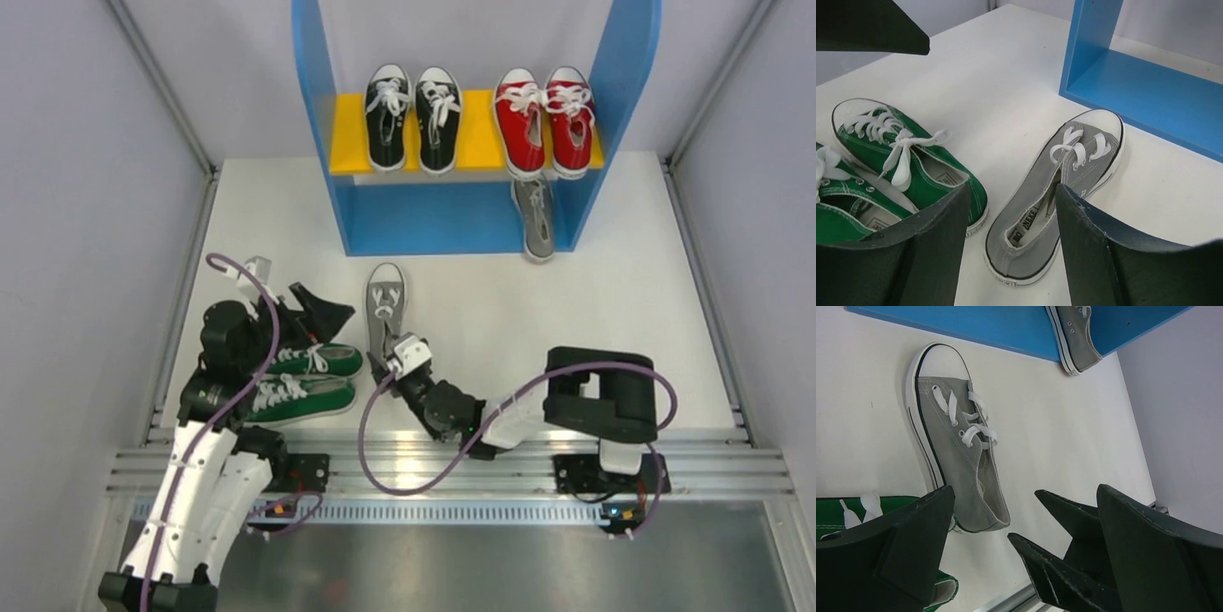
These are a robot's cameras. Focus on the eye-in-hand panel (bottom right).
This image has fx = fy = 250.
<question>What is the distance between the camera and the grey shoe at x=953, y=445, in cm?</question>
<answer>29.4</answer>
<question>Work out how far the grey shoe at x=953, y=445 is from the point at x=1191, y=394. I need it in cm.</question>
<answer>74.4</answer>
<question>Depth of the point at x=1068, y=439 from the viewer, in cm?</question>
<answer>53.2</answer>
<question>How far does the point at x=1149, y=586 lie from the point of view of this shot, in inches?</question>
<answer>3.2</answer>
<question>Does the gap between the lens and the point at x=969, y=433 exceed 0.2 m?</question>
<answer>yes</answer>
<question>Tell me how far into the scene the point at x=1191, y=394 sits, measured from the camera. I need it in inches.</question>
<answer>28.6</answer>
